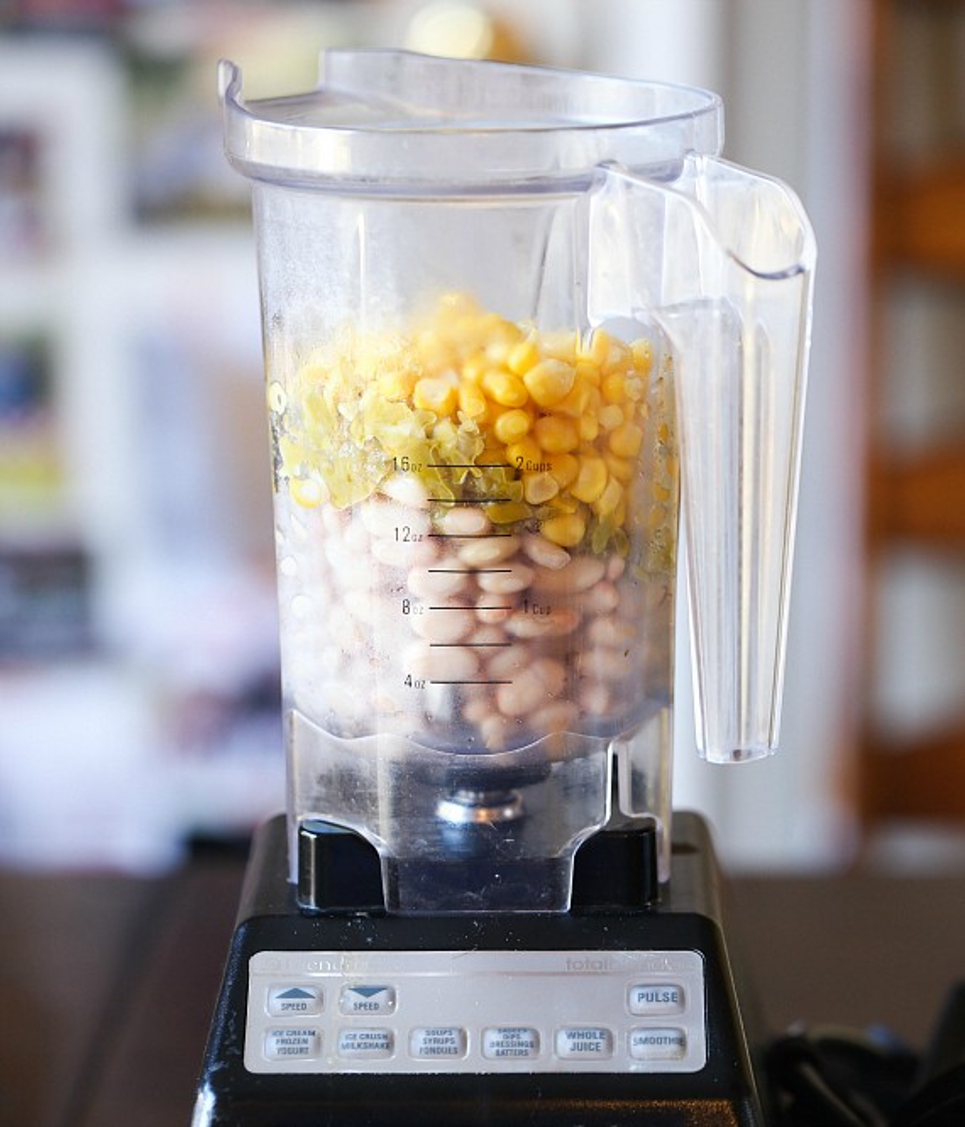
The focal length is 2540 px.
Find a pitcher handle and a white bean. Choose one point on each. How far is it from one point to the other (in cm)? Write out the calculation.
Pitcher handle: pixel (727, 410), depth ≈ 62.9 cm
White bean: pixel (571, 576), depth ≈ 65.5 cm
Gap across the image ≈ 5.6 cm
Depth gap = 65.5 − 62.9 = 2.6 cm
Straight-line distance = √(gap across the image² + depth gap²) = √(5.6² + 2.6²) = 6.2 cm
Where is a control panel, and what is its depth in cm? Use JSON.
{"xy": [474, 1014], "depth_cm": 64.4}
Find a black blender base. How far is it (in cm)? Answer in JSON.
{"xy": [478, 1002], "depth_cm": 64.6}
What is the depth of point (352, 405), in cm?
65.0
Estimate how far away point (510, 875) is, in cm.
67.5
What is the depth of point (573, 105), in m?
0.718
